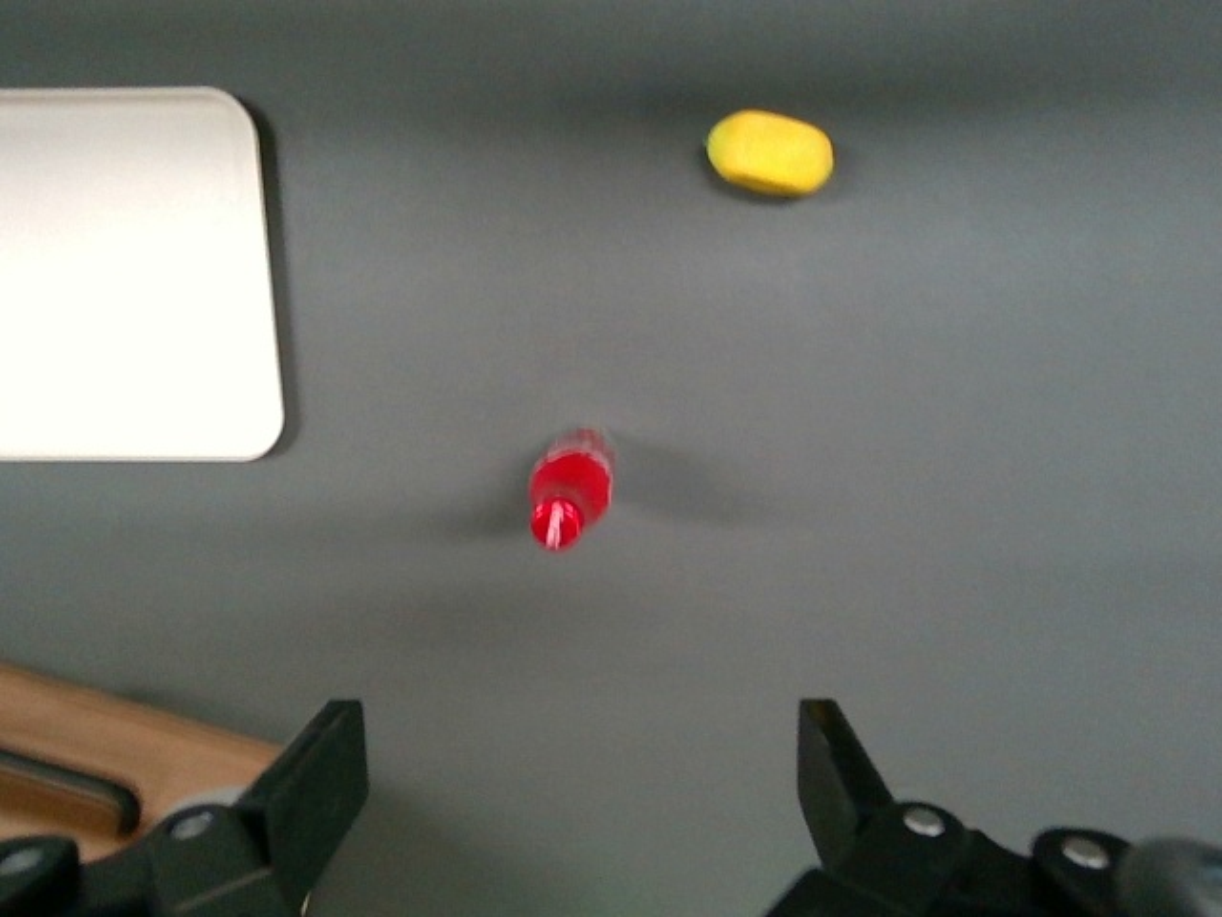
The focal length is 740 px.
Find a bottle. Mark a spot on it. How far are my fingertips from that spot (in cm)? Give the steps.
Where the fingertips would meet: at (573, 712), depth ~ 15.5 cm
Bottle: at (569, 478), depth ~ 42.4 cm
Ahead = object depth - fingertip depth = 42.4 - 15.5 = 26.9 cm
Right of the fingertips ~ -1.9 cm
Down from the fingertips ~ -4.2 cm
Total distance = sqrt(ahead**2 + right**2 + down**2) = sqrt(26.9**2 + (-1.9)**2 + (-4.2)**2) = 27.3 cm
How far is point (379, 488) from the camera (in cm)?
57.7
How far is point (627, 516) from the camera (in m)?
0.58
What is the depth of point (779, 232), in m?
0.53
